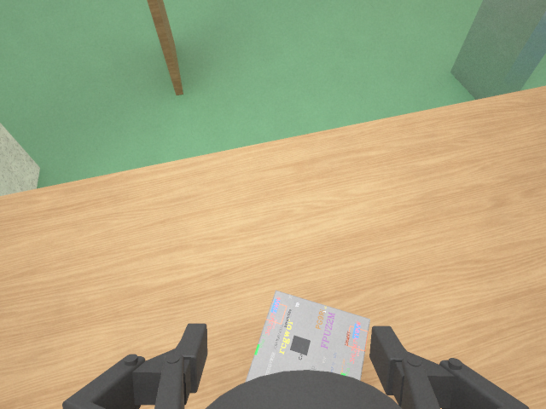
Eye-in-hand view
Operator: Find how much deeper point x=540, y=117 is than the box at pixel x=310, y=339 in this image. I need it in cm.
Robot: Around 23.8 cm deeper.
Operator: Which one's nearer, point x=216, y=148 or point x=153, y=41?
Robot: Point x=216, y=148, it seems.
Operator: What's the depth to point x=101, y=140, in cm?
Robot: Somewhere near 138.7 cm.
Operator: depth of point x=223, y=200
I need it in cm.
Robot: I'd say 41.2 cm.
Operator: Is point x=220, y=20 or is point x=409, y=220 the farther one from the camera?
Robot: Point x=220, y=20 is further.
